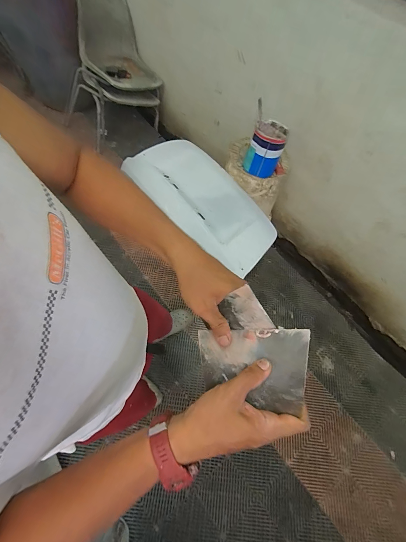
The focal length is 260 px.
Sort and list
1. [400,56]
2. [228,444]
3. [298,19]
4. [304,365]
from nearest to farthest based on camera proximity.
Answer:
[228,444] < [304,365] < [400,56] < [298,19]

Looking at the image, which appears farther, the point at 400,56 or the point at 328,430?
the point at 328,430

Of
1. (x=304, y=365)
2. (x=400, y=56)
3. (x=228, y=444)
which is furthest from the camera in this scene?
(x=400, y=56)

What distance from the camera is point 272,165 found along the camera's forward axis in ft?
4.031

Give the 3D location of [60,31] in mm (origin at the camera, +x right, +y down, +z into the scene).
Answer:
(-870, -1468, 1616)

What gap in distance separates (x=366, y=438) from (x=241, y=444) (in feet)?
4.559

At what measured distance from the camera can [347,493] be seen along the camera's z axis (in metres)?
1.196

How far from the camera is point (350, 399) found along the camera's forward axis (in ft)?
4.658

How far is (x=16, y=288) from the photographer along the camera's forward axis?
0.223 meters

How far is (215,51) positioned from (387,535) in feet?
7.997

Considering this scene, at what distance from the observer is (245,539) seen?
1.110m

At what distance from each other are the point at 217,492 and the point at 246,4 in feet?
6.892

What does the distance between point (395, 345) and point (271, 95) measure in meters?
1.561

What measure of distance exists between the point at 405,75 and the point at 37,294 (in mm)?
1194

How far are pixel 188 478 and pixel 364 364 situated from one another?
1513 millimetres

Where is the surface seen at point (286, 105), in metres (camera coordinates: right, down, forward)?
(0.382, -0.762, 1.213)

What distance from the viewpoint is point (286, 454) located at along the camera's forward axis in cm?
125.0

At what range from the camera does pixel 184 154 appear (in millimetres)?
1482

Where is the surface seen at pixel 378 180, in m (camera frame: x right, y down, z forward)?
(0.746, -0.384, 1.123)

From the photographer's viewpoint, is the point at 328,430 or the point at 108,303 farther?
the point at 328,430

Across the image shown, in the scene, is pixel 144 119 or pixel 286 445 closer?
pixel 286 445

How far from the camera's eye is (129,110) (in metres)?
2.249

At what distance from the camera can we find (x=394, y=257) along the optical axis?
1246 mm
